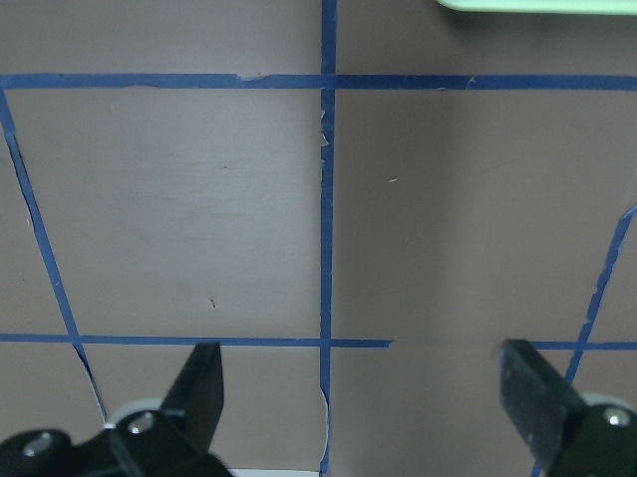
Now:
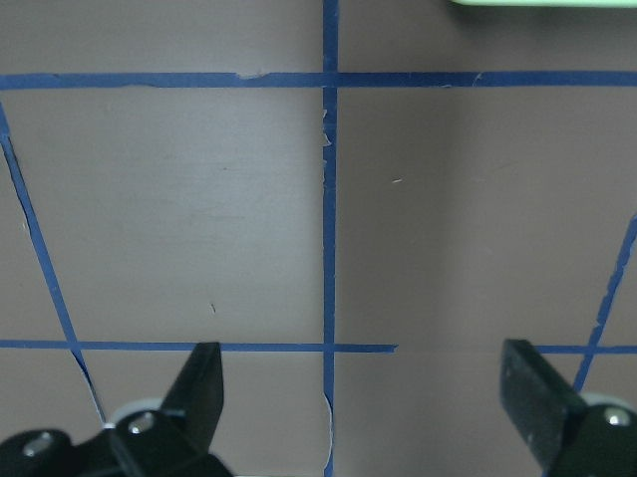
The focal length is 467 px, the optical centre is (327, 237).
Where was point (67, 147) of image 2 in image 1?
[71, 145]
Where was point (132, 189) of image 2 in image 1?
[134, 187]
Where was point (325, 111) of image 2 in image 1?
[323, 111]
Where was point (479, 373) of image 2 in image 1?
[472, 369]
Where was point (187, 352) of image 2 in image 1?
[188, 348]
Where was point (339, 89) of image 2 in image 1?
[337, 90]
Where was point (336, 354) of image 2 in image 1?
[332, 348]
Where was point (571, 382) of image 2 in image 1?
[565, 379]
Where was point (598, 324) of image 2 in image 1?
[588, 320]
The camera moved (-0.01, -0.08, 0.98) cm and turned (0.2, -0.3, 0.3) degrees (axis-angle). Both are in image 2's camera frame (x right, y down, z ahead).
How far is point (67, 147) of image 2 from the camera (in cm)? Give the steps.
In image 1: (71, 145)
Lens distortion: small
Corrected for the turn = (71, 145) rotated by (-0.2, 0.3, -0.3) degrees = (74, 148)
Disparity in x = 74 - 67 = 7 px, too small to triangulate
Depth ≈ 33.9 cm
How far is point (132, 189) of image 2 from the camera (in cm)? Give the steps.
In image 1: (134, 187)
Lens distortion: small
Corrected for the turn = (134, 187) rotated by (-0.2, 0.3, -0.3) degrees = (137, 190)
Disparity in x = 137 - 132 = 5 px, too small to triangulate
Depth ≈ 35.3 cm
